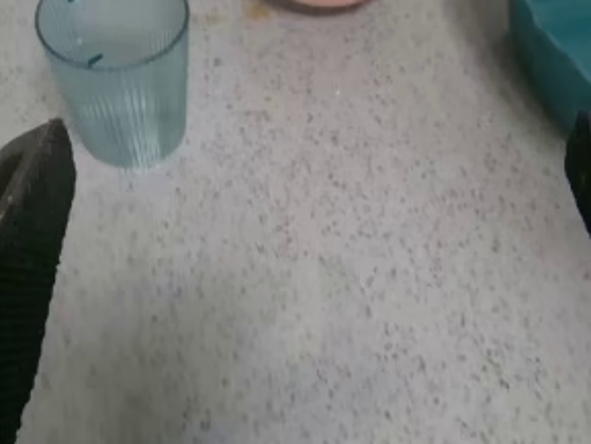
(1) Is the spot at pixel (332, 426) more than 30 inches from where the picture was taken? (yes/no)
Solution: no
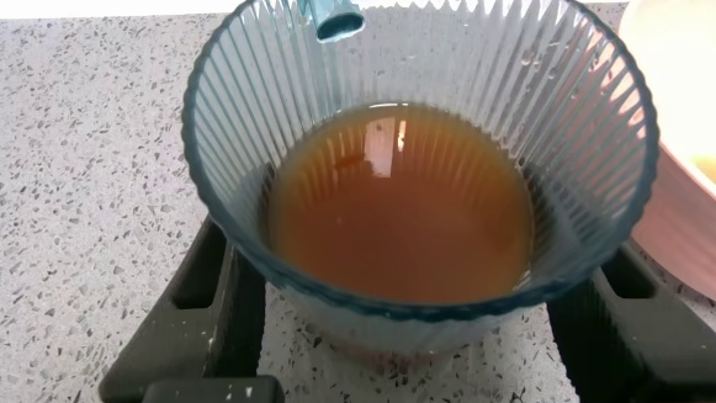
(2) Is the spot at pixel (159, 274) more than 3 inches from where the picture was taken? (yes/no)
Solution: yes
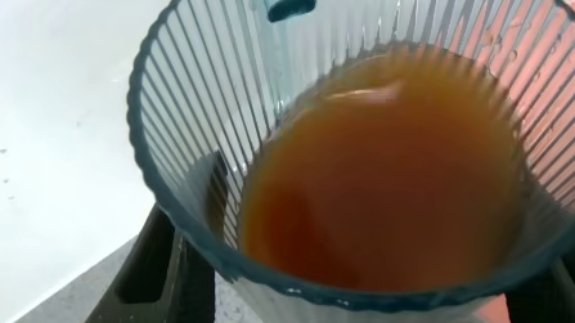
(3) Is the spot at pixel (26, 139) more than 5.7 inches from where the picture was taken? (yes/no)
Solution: yes
